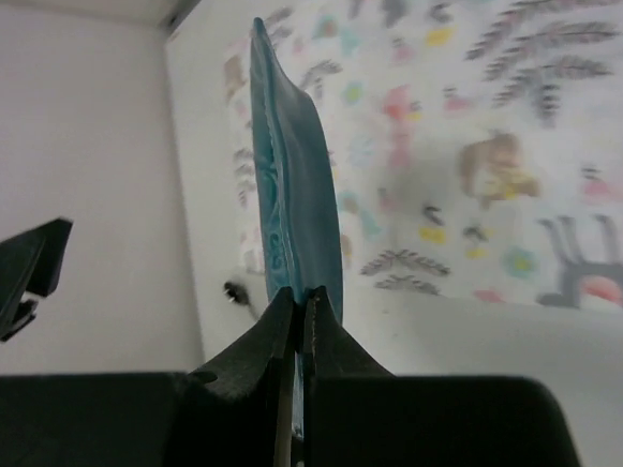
**Question:** the depth at the spot at pixel (188, 81), in metres? Digits only.
**Answer:** 0.780

**Question:** Give the depth of the spot at pixel (122, 166) relative to the camera. I need it in metres. Digits only.
**Answer:** 0.824

**Question:** How far from the spot at pixel (376, 96) is the spot at pixel (188, 81), in metres? Digits only.
**Answer:** 0.480

**Question:** Depth of the spot at pixel (273, 301) from the viewer, in metres? Digits only.
**Answer:** 0.123

